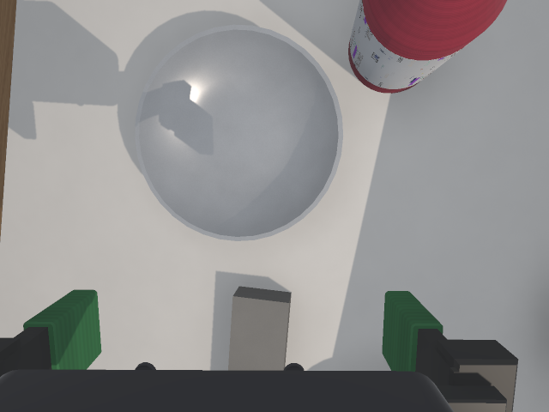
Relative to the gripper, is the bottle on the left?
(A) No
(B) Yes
A
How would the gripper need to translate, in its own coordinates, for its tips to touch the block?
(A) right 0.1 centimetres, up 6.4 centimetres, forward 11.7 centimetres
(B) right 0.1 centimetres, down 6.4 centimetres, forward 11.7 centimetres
B
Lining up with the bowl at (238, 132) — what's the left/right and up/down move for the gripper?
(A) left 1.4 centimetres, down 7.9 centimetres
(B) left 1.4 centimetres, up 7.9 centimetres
B
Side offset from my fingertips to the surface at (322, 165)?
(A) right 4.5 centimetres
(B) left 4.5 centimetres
A
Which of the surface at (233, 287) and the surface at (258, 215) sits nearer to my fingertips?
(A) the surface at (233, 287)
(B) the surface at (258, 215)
B
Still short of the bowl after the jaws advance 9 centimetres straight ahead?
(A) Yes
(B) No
A
